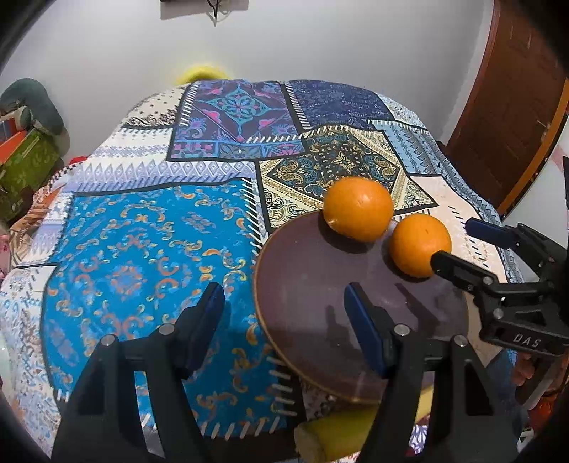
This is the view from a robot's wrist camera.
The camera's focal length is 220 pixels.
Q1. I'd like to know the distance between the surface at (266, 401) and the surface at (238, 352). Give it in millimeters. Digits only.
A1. 40

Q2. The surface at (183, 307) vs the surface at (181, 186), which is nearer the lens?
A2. surface at (183, 307)

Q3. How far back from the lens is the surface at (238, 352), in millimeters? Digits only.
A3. 129

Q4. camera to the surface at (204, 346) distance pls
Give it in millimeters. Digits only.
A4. 79

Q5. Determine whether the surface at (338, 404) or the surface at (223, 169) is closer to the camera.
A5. surface at (338, 404)

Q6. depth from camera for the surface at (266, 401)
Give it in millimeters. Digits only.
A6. 112

